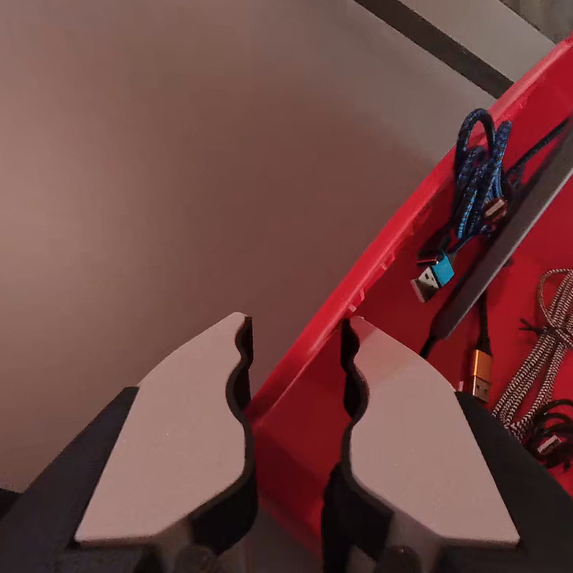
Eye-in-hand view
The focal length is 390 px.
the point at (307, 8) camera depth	13.5 in
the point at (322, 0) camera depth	14.0 in
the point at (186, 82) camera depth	10.1 in
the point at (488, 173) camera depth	5.2 in
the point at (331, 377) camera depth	7.7 in
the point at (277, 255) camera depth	8.7 in
